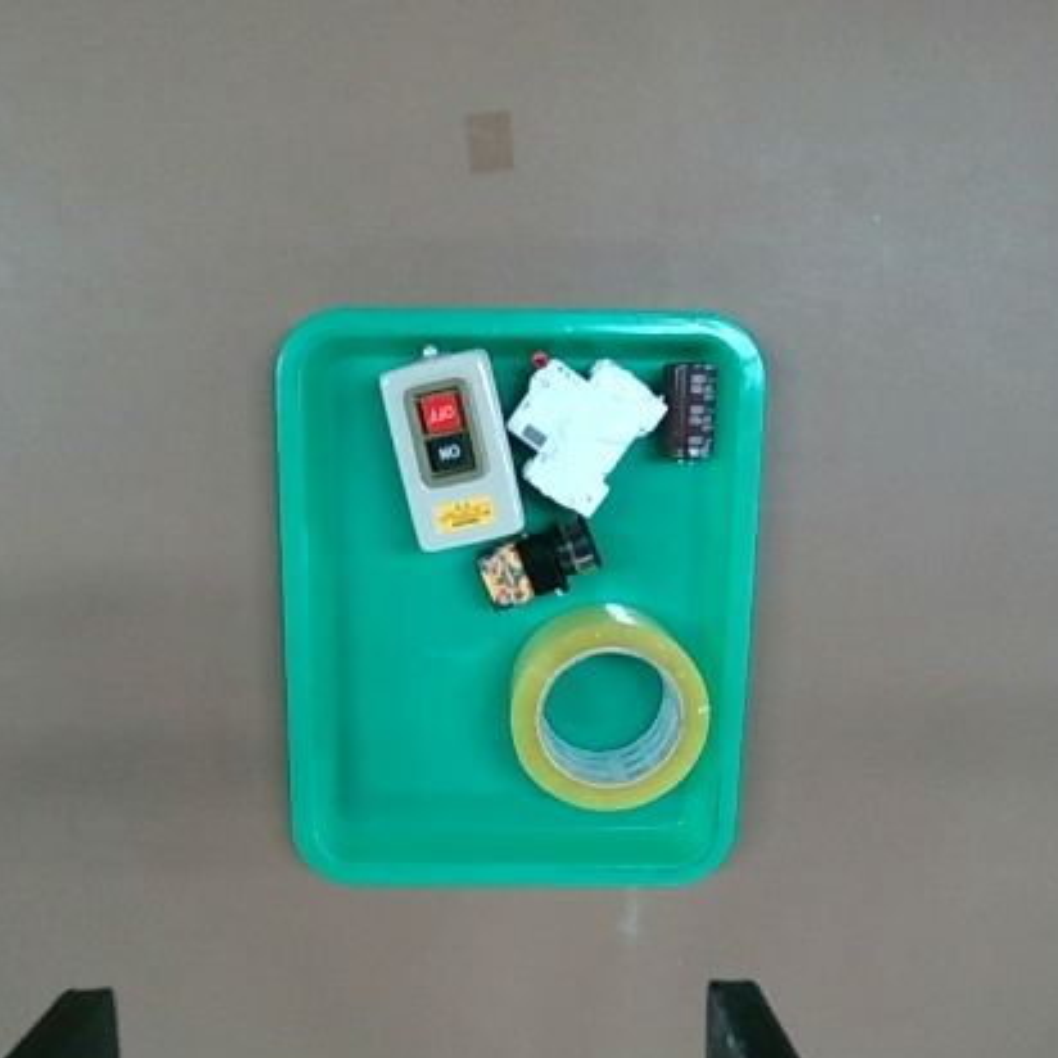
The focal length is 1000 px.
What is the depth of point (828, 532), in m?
0.58
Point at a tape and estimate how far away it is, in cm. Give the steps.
Pixel: (630, 776)
Edge pixels: (611, 604), (611, 810)
Size in pixels = 810 - 604 = 206 px
Real size ≈ 11.7 cm
Distance from the camera = focal length · real size / size in pixels = 1000 · 11.7 / 206 = 56.8 cm
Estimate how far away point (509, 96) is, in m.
0.52
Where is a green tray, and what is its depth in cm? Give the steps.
Pixel: (412, 794)
Edge pixels: (521, 312), (521, 884)
Size in pixels = 884 - 312 = 572 px
Real size ≈ 33.3 cm
Distance from the camera = focal length · real size / size in pixels = 1000 · 33.3 / 572 = 58.2 cm
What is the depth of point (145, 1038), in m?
0.66
